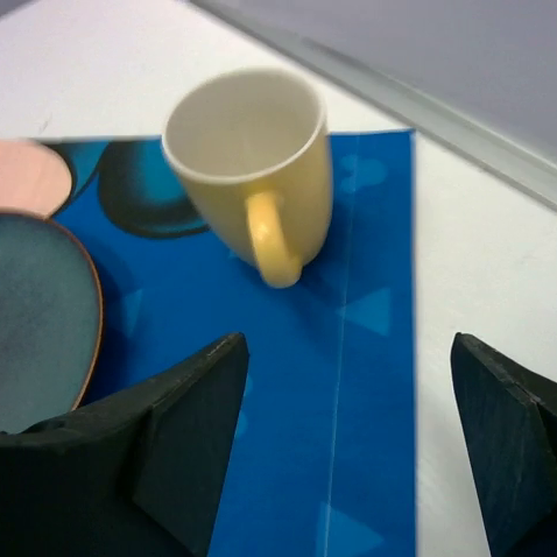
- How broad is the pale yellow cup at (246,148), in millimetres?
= 78
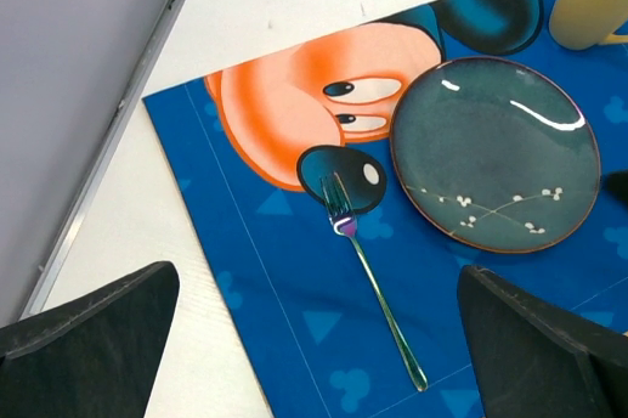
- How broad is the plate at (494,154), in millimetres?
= 212
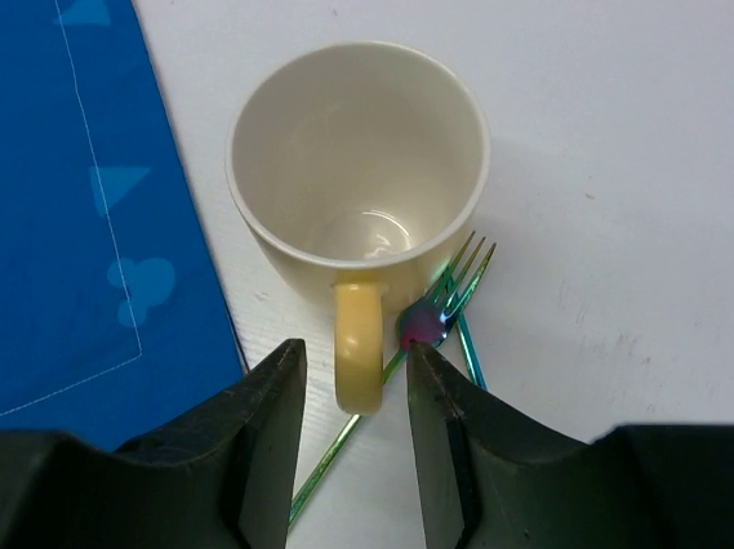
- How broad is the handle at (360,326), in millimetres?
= 14
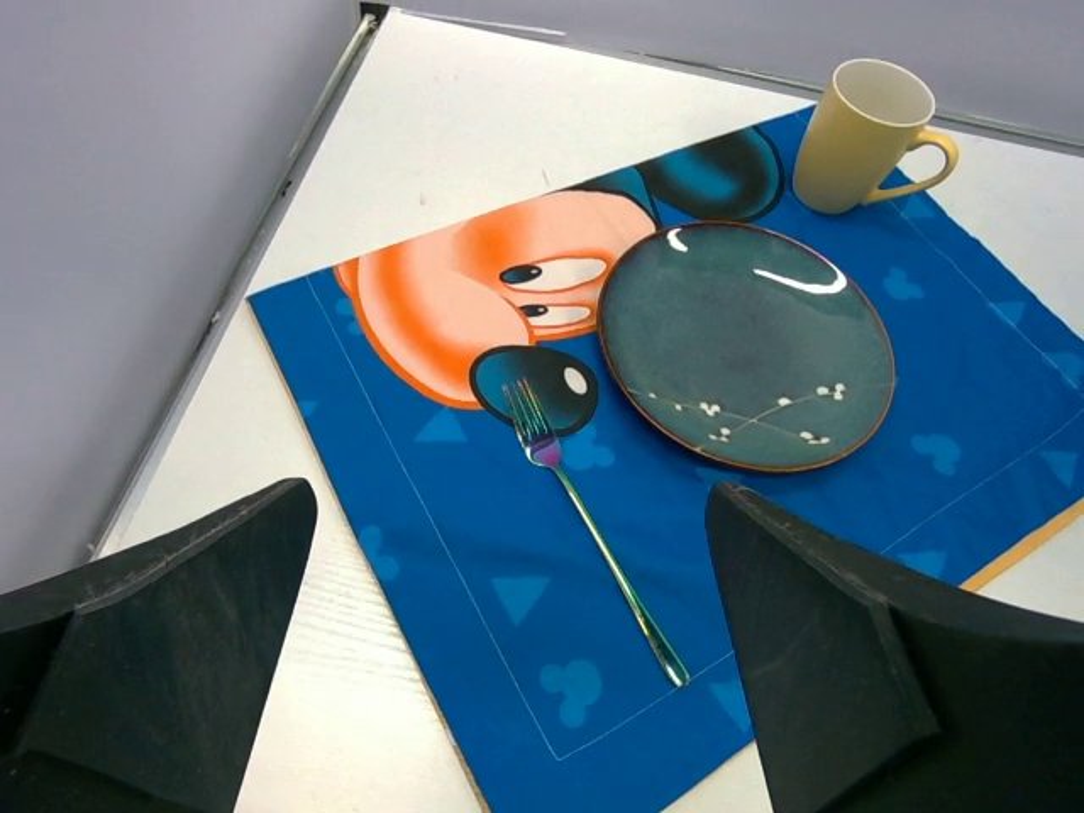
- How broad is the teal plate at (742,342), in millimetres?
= 212
